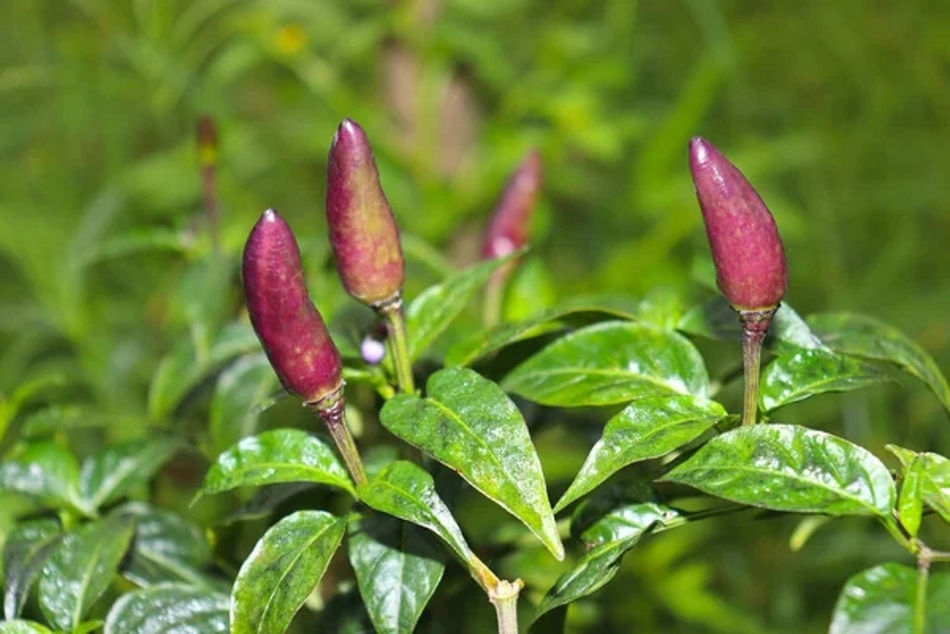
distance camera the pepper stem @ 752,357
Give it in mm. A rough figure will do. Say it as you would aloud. two hundred ninety millimetres
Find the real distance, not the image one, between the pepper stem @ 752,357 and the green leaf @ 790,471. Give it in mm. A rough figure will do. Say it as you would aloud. twenty-seven millimetres
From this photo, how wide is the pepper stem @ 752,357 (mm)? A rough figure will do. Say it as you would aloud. three millimetres
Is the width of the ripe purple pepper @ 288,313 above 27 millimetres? no
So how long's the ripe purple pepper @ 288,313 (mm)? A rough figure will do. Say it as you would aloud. thirty-three millimetres
